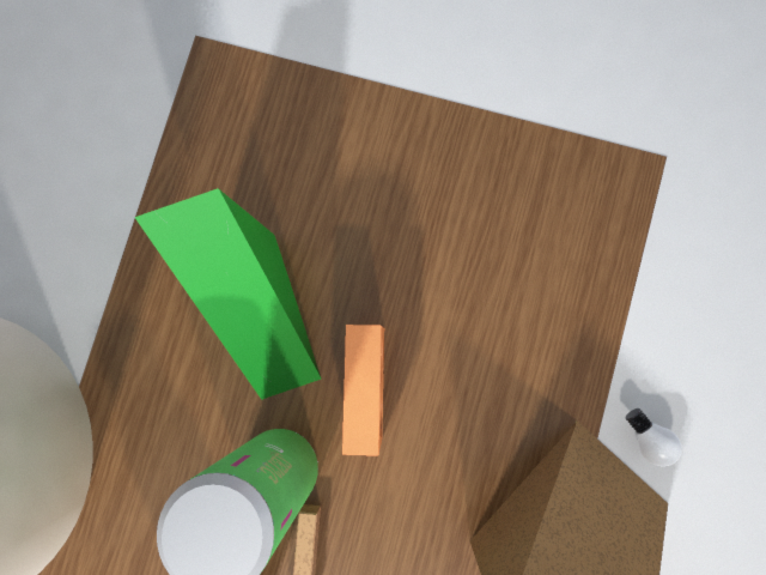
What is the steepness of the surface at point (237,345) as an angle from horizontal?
Approx. 48 degrees
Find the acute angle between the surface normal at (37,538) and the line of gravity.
Approx. 85 degrees
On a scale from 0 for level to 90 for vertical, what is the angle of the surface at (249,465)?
Approx. 90 degrees
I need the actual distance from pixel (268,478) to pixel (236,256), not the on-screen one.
Approx. 11.7 cm
